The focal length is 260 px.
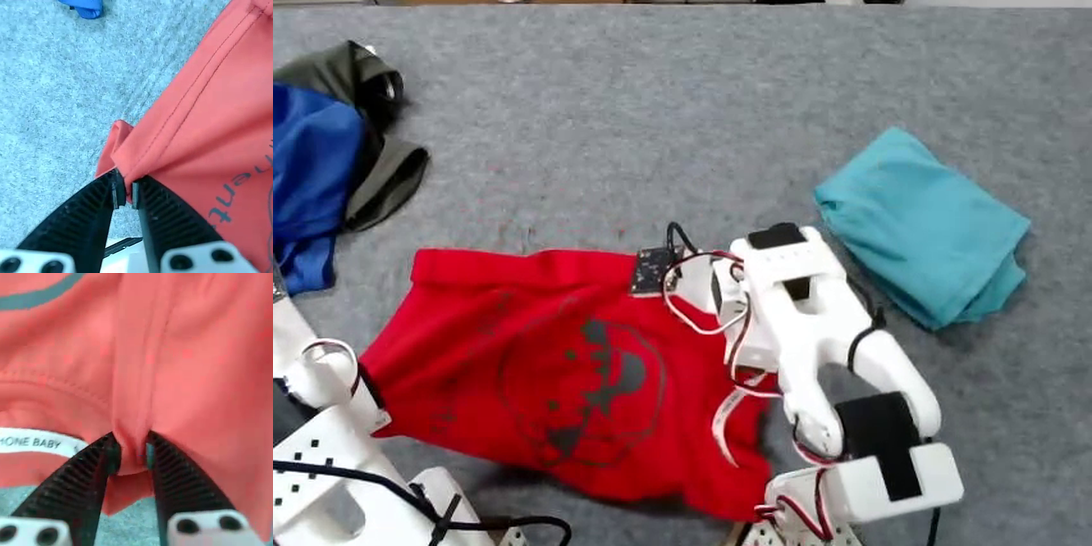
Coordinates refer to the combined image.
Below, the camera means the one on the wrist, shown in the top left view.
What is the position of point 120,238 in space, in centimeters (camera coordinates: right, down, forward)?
(-1.3, 8.5, 21.6)

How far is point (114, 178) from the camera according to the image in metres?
0.124

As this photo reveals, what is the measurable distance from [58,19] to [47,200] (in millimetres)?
144

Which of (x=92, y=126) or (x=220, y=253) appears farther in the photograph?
(x=92, y=126)

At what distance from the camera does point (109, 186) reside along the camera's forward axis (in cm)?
11.8

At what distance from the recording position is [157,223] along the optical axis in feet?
0.304

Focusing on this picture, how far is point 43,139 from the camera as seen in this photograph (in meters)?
0.210

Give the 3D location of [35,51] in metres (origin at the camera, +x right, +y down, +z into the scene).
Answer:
(-0.077, -0.065, 0.197)

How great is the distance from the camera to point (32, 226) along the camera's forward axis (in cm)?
22.6

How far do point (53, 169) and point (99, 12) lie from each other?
0.127m

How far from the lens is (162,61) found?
192 millimetres

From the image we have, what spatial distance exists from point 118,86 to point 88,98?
0.99 inches

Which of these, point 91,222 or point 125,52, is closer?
point 91,222

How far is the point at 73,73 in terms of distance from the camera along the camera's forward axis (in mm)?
198

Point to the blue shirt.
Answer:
(84,7)

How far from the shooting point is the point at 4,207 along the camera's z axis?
0.223m

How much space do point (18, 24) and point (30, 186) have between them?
5.04 inches

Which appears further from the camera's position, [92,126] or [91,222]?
[92,126]
